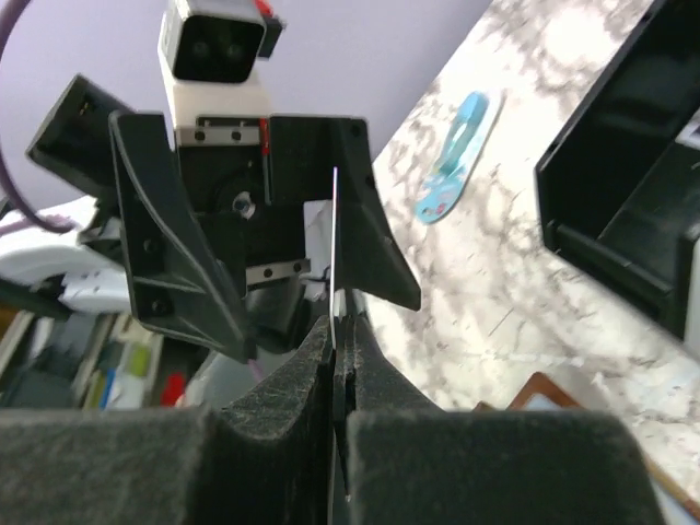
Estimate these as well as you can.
Between the spot at pixel (216,26) and the spot at pixel (284,42), the one that lies farther from the camera is the spot at pixel (284,42).
How much farther the spot at pixel (319,72) is than the spot at pixel (160,194) from the camera: 454 millimeters.
Of the two, the spot at pixel (243,277) and the spot at pixel (509,220), the one nearest the camera is the spot at pixel (243,277).
Relative to the camera, the spot at pixel (335,121) sits at a depth of 272 millimeters.
The distance separating the spot at pixel (509,220) and the spot at pixel (216,26) is roughly 291 millimeters.
A string stretched from the spot at pixel (243,277) to the spot at pixel (319,72) would measure 484 millimeters.
